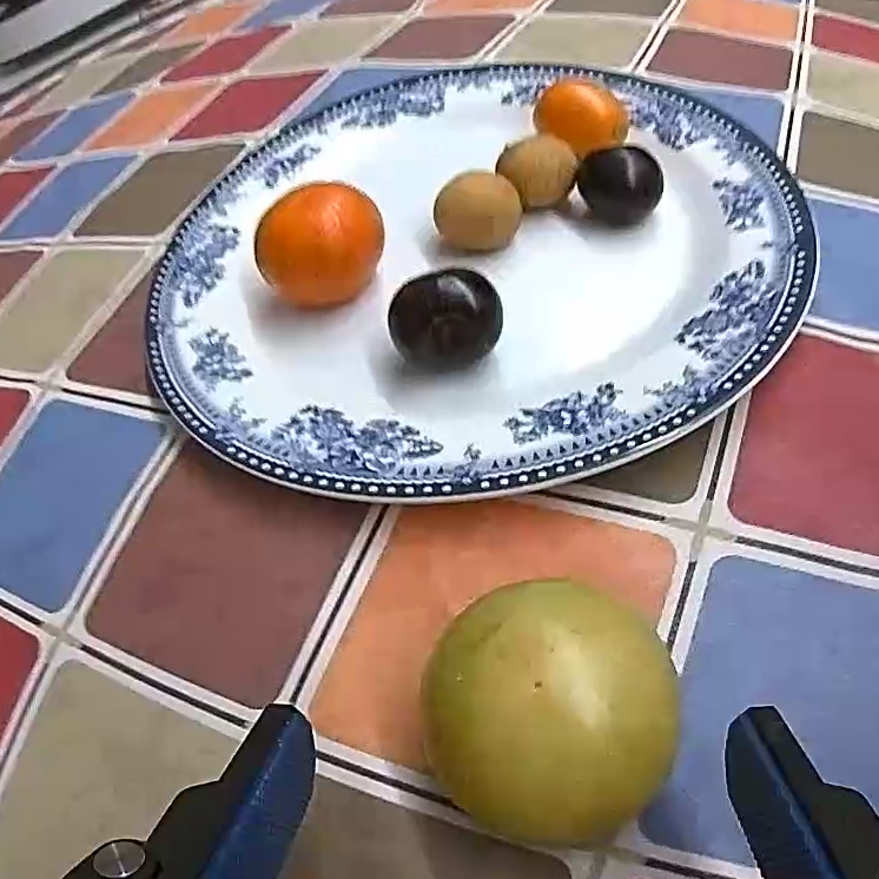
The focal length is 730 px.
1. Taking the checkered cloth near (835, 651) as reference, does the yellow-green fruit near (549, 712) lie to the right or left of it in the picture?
left
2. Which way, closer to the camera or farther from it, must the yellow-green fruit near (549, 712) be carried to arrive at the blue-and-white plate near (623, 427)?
farther
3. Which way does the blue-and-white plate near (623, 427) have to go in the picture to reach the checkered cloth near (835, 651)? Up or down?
down
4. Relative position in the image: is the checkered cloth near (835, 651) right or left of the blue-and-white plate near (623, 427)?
right
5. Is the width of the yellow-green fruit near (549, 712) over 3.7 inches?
no
